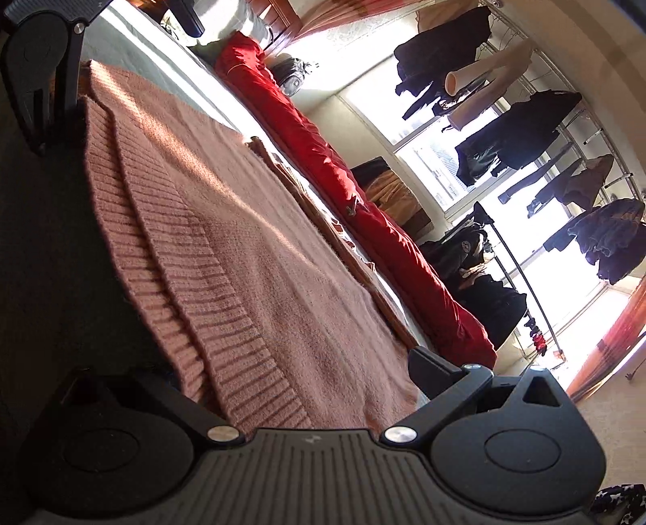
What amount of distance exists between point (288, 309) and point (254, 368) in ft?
0.24

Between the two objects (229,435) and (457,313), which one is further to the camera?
(457,313)

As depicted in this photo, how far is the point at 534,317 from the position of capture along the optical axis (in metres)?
2.10

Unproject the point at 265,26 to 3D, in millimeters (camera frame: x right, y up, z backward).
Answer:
(-251, 1334, -1172)

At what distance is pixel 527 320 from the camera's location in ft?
7.11

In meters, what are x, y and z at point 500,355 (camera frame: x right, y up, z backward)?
(1.772, -0.729, -2.375)

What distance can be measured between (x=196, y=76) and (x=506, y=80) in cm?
208.0

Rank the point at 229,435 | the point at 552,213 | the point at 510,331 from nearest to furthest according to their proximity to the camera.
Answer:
1. the point at 229,435
2. the point at 510,331
3. the point at 552,213

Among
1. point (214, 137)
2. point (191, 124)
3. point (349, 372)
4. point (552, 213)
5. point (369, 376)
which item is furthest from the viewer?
point (552, 213)

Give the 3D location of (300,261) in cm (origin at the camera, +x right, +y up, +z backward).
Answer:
(-1.2, 1.6, -29.6)

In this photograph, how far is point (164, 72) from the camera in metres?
0.36

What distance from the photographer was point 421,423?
61 mm

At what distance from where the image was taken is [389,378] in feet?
1.01

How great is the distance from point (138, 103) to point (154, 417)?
27.9 cm

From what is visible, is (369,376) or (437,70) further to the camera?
(437,70)

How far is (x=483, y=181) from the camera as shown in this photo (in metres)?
2.31

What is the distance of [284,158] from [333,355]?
77.1cm

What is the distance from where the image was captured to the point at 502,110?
196.4 cm

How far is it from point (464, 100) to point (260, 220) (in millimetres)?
2134

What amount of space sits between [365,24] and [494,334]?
248.1 centimetres

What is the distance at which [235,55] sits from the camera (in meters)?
1.03

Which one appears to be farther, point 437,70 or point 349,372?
point 437,70

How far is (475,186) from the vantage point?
2.36 m
